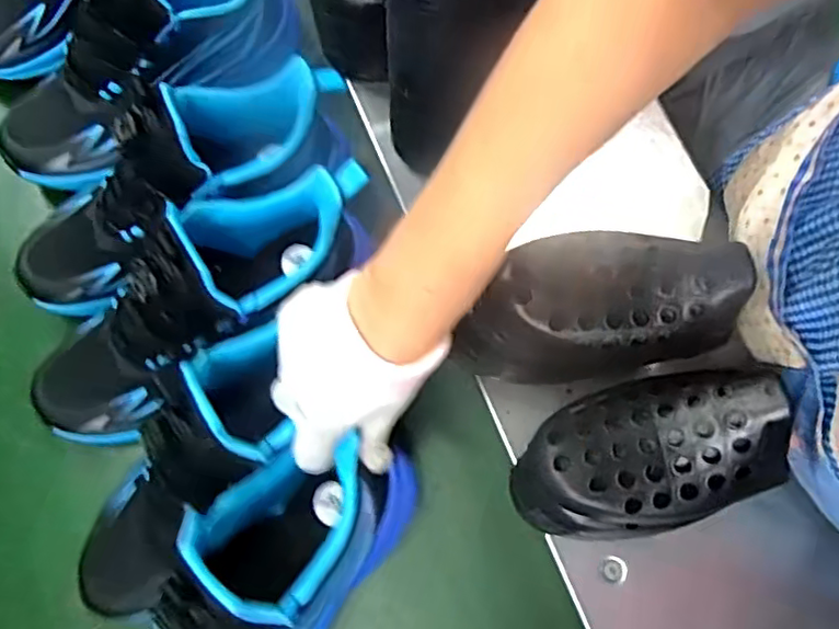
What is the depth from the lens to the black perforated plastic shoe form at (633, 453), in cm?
38.9
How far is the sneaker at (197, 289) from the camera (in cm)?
45.5
